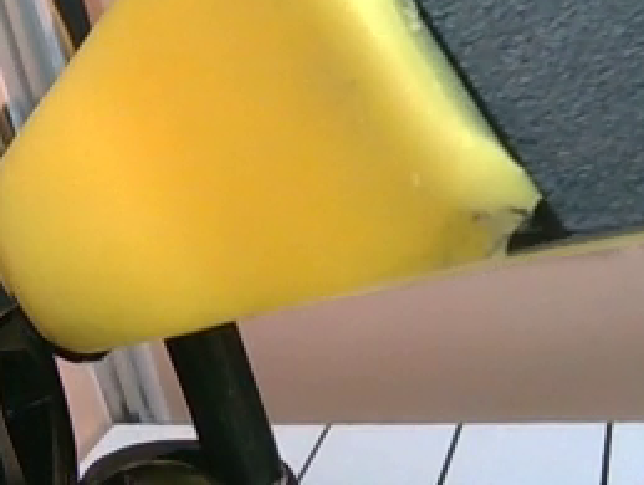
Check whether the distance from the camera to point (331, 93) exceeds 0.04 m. Yes.
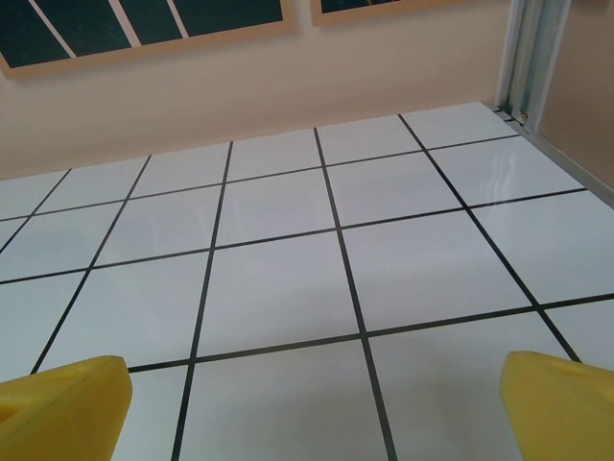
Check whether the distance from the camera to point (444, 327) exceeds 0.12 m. Yes.
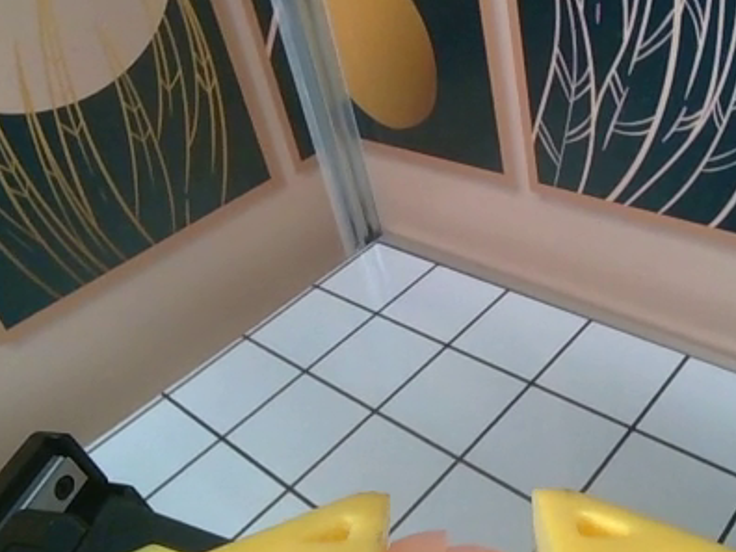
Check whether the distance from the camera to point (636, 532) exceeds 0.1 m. No.
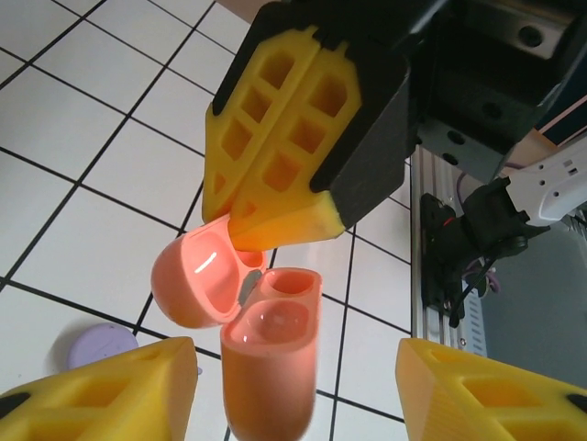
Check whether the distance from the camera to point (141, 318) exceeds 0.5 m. No.
